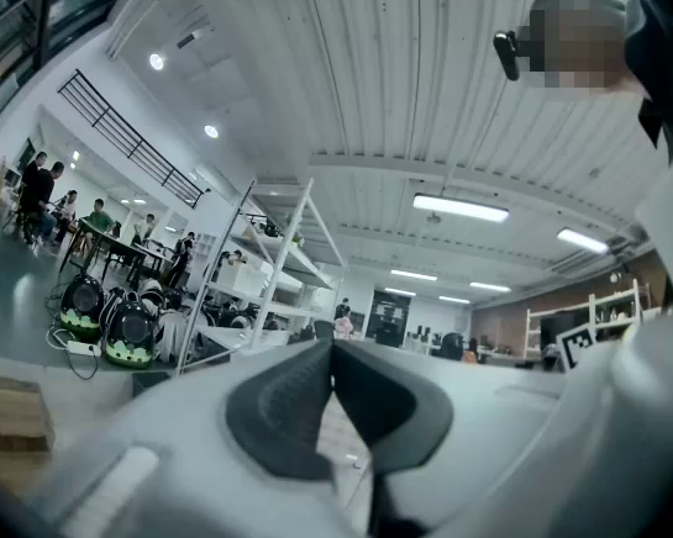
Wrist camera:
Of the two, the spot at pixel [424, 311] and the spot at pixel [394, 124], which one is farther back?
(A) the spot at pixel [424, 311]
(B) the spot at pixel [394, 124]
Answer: (A)
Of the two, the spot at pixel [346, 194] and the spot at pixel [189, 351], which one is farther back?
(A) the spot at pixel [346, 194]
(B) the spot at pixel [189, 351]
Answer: (A)
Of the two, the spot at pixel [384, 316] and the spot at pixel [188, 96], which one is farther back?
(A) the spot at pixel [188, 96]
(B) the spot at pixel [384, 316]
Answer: (B)
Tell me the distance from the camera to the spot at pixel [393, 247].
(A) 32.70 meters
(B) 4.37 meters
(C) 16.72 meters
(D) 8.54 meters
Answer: (B)
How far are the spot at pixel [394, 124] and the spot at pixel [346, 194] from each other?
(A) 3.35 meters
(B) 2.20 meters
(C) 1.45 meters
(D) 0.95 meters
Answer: (C)
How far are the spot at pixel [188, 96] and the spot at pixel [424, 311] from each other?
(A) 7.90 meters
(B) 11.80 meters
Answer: (A)
